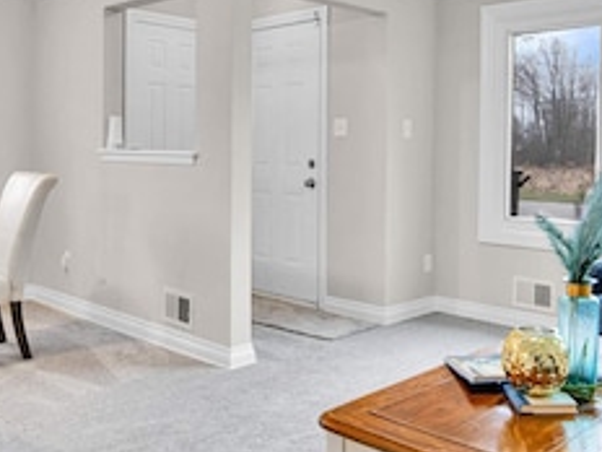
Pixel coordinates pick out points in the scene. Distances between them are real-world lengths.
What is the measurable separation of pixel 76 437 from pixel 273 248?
2.66 metres

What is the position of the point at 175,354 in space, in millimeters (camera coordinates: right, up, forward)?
(-657, -666, 4012)

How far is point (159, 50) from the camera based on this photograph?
534cm

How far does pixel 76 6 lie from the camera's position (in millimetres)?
4757

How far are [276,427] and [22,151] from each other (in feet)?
10.8

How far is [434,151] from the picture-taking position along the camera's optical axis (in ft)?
16.1

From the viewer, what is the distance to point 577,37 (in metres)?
4.25

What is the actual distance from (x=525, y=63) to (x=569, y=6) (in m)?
0.50

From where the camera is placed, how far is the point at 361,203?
15.5 ft

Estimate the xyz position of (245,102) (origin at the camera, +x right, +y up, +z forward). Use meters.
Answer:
(-0.28, 0.66, 3.73)

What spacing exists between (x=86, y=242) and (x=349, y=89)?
1.98 m

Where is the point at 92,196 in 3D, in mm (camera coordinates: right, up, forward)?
(-1331, 220, 4745)

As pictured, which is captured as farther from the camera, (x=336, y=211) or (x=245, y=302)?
(x=336, y=211)

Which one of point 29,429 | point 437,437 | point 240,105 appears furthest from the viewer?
point 240,105

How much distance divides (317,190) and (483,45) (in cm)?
151

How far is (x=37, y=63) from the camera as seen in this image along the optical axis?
5.20m

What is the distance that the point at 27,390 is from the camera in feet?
11.3

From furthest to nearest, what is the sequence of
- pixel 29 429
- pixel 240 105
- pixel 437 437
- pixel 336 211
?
pixel 336 211 > pixel 240 105 > pixel 29 429 > pixel 437 437

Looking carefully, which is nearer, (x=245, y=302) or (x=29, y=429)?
(x=29, y=429)

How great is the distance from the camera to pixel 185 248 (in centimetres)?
404

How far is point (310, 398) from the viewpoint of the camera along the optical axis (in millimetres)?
3318

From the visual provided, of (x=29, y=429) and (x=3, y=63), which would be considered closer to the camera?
(x=29, y=429)

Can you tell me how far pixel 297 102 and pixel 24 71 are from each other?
6.49 ft
